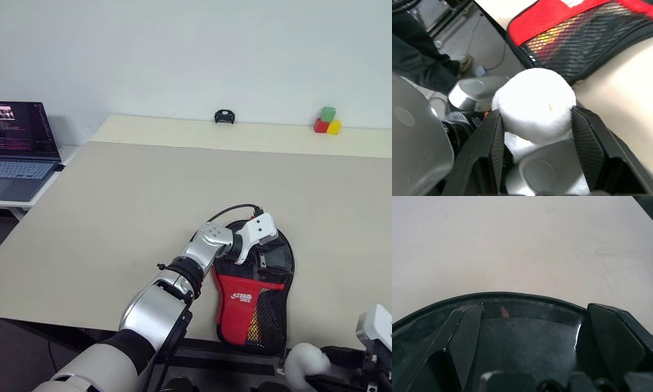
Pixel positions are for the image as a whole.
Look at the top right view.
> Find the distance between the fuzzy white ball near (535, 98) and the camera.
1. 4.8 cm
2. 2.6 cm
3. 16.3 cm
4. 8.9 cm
4
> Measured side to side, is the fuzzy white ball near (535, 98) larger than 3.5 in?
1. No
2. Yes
1
